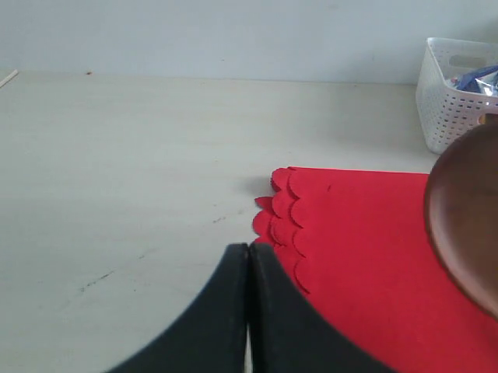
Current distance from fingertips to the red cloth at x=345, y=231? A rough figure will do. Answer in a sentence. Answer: That's about 25 centimeters.
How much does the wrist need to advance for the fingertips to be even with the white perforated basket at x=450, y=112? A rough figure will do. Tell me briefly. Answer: About 34 centimeters.
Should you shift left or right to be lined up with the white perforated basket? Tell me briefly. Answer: The white perforated basket? right.
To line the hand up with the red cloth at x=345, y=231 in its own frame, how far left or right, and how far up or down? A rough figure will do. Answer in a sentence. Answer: Shift 9 centimeters to the right and 11 centimeters down.
